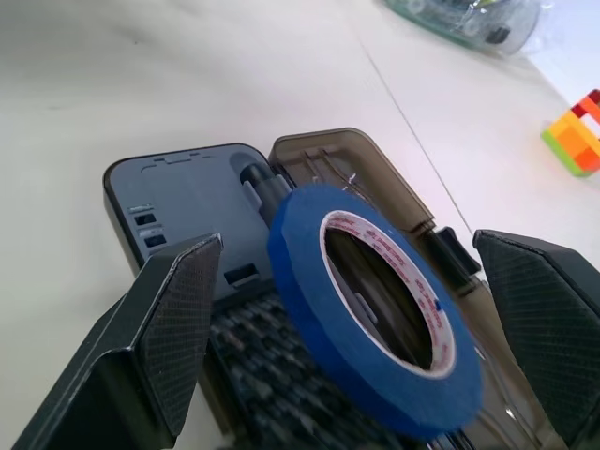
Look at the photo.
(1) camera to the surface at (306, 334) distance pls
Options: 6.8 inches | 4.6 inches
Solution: 4.6 inches
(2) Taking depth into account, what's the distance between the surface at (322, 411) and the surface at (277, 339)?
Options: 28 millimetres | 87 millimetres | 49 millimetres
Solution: 28 millimetres
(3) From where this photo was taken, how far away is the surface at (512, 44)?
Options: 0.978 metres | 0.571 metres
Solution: 0.571 metres
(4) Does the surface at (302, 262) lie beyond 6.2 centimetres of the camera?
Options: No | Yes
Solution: Yes
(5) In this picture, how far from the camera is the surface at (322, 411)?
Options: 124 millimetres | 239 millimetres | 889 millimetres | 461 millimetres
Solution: 124 millimetres
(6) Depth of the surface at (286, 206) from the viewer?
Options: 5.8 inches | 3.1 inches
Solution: 5.8 inches
